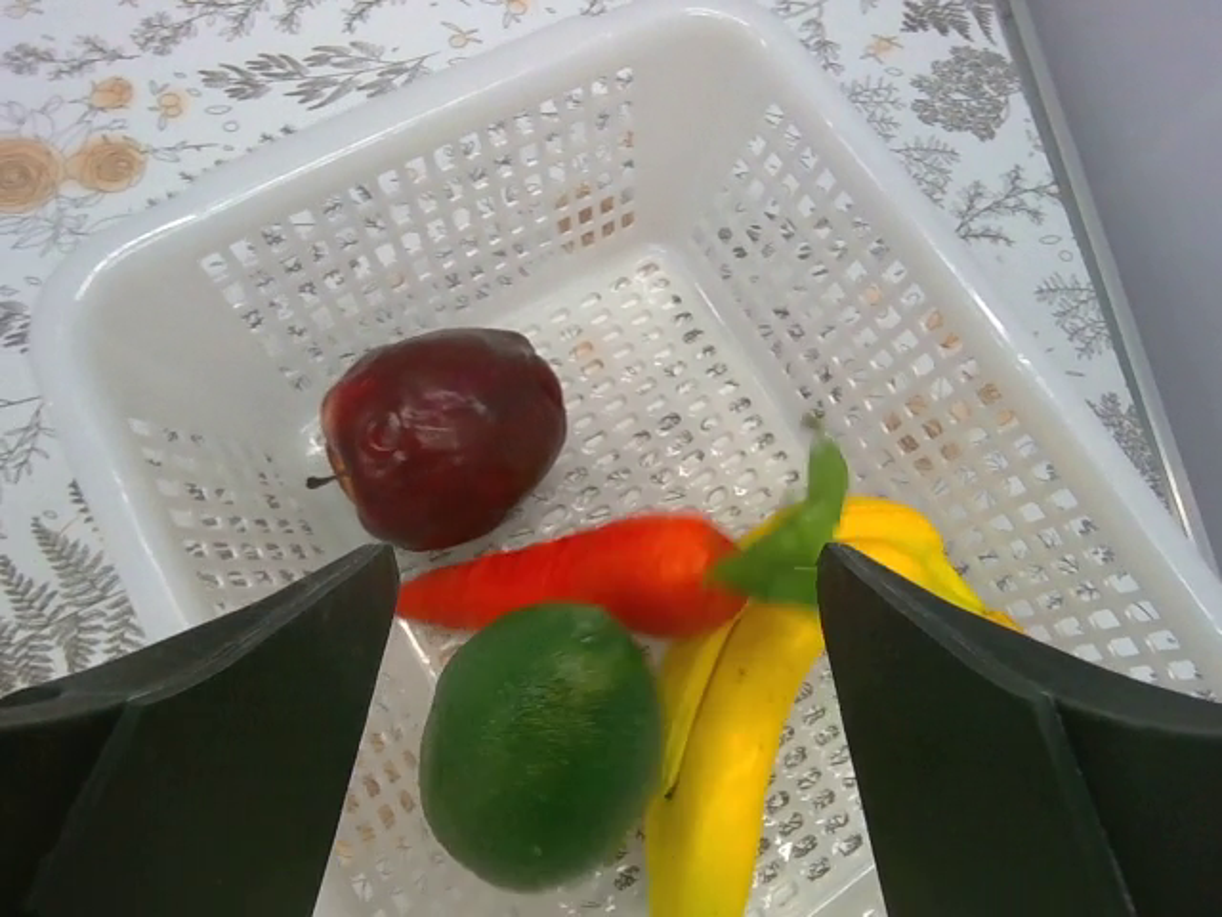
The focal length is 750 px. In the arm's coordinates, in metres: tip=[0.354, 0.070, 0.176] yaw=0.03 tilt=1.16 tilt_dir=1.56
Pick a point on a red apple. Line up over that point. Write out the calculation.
Red apple: pixel (443, 425)
Where the gripper would land: (587, 603)
Gap right in the picture ≈ -0.046 m
Gap up in the picture ≈ 0.058 m
Picture right, in the arm's axes = (cos(yaw), sin(yaw)) = (cos(0.03), sin(0.03)) = (1.000, 0.030)
Picture up, in the arm's axes = (-sin(yaw), cos(yaw)) = (-0.030, 1.000)
Move = gap right · picture right + gap up · picture up = -0.046 · (1.000, 0.030) + 0.058 · (-0.030, 1.000) = (-0.048, 0.057) m
Goal = tip + move = (0.354, 0.070) + (-0.048, 0.057) = (0.306, 0.127) m
Distance to move = √((-0.048)² + 0.057²) = 0.075 m
Lined up before the move (within 0.02 m)? 0.075 ≥ 0.02, so no
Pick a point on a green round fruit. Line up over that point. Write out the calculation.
Green round fruit: pixel (541, 749)
Where the gripper would land: (587, 603)
Gap right in the picture ≈ -0.012 m
Gap up in the picture ≈ -0.039 m
Picture right, in the arm's axes = (cos(yaw), sin(yaw)) = (cos(0.03), sin(0.03)) = (1.000, 0.030)
Picture up, in the arm's axes = (-sin(yaw), cos(yaw)) = (-0.030, 1.000)
Move = gap right · picture right + gap up · picture up = -0.012 · (1.000, 0.030) + (-0.039) · (-0.030, 1.000) = (-0.011, -0.039) m
Goal = tip + move = (0.354, 0.070) + (-0.011, -0.039) = (0.343, 0.031) m
Distance to move = √((-0.011)² + (-0.039)²) = 0.041 m
Lined up before the move (within 0.02 m)? 0.041 ≥ 0.02, so no
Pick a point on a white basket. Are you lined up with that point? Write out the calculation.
White basket: pixel (642, 186)
Where the gripper would land: (587, 603)
Gap right in the picture ≈ 0.023 m
Gap up in the picture ≈ 0.179 m
Picture right, in the arm's axes = (cos(yaw), sin(yaw)) = (cos(0.03), sin(0.03)) = (1.000, 0.030)
Picture up, in the arm's axes = (-sin(yaw), cos(yaw)) = (-0.030, 1.000)
Move = gap right · picture right + gap up · picture up = 0.023 · (1.000, 0.030) + 0.179 · (-0.030, 1.000) = (0.018, 0.180) m
Goal = tip + move = (0.354, 0.070) + (0.018, 0.180) = (0.372, 0.250) m
Distance to move = √(0.018² + 0.180²) = 0.181 m
Lined up (within 0.02 m)? 0.181 ≥ 0.02, so no
